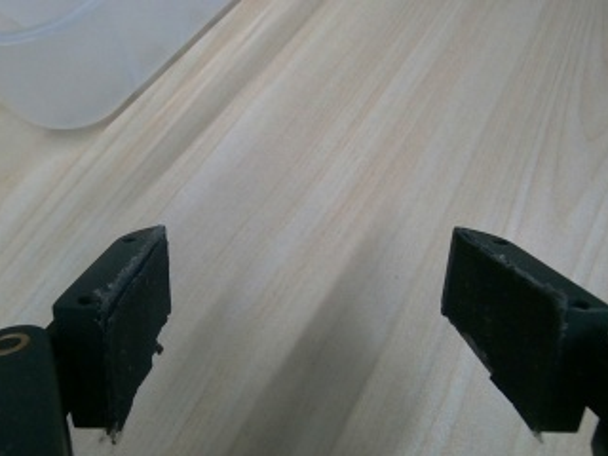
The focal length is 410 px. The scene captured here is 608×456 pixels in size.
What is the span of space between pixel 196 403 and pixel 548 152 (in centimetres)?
15.6

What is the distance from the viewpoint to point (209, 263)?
13.1 centimetres

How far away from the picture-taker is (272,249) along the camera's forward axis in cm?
13.5

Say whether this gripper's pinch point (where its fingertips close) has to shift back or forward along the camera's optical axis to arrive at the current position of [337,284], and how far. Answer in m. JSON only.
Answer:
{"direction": "forward", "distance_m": 0.021}

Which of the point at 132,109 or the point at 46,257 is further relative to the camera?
the point at 132,109

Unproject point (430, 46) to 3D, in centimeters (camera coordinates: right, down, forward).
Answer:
(5.4, -7.8, 18.2)

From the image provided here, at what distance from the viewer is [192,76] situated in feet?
0.520

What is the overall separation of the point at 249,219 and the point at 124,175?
47 mm

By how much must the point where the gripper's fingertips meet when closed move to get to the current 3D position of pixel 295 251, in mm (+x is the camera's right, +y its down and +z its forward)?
(-4, 1, 23)

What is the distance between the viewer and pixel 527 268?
0.254ft

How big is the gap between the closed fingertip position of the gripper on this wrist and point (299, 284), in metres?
0.022

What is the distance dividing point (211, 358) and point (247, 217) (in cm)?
4.7

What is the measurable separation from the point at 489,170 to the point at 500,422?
0.087m

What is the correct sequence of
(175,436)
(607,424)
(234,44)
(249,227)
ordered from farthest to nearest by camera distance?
1. (234,44)
2. (249,227)
3. (175,436)
4. (607,424)

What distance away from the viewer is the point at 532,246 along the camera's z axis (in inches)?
5.86

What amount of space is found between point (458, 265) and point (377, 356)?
48 millimetres

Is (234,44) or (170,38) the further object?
(234,44)

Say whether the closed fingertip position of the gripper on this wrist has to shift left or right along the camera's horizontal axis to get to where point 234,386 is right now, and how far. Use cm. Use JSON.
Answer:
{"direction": "left", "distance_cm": 2.1}

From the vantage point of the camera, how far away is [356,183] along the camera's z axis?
150 mm

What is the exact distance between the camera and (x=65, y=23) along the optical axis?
0.098m

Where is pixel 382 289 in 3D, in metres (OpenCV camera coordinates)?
(0.025, 0.020, 0.135)

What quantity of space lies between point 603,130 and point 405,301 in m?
0.115

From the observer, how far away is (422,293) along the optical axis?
13.6 cm

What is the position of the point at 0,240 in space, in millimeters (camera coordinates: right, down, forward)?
(-98, 4, 124)

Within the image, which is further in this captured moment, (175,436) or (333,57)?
(333,57)

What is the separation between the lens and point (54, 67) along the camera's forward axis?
10.7 cm

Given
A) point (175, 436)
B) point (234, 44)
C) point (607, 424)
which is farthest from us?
point (234, 44)
